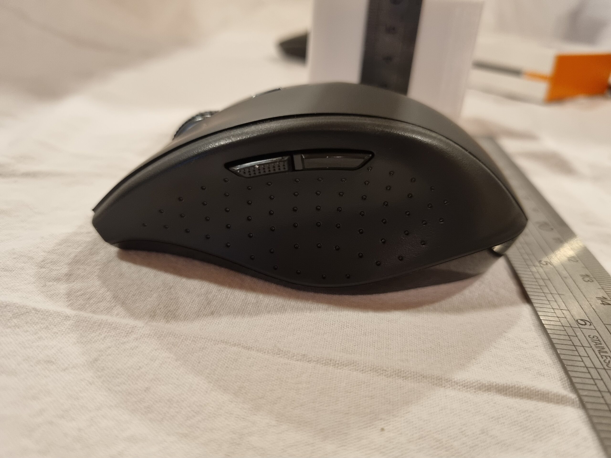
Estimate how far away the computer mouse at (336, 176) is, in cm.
13.3
